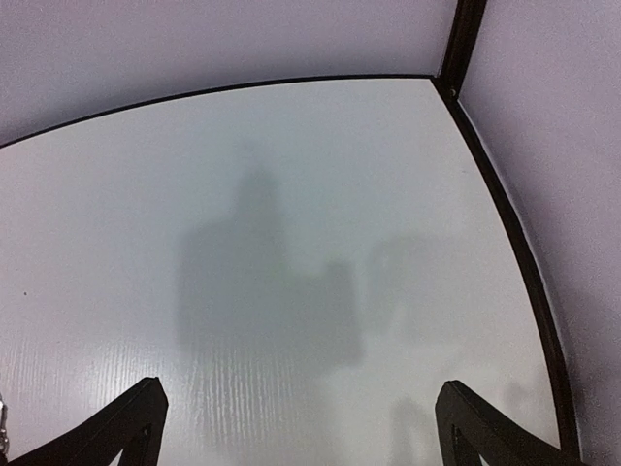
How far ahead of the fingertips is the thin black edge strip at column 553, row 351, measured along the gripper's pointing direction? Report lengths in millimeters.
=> Approx. 99 millimeters
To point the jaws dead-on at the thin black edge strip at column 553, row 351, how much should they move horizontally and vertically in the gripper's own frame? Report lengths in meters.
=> 0.228 meters right, 0.108 meters down
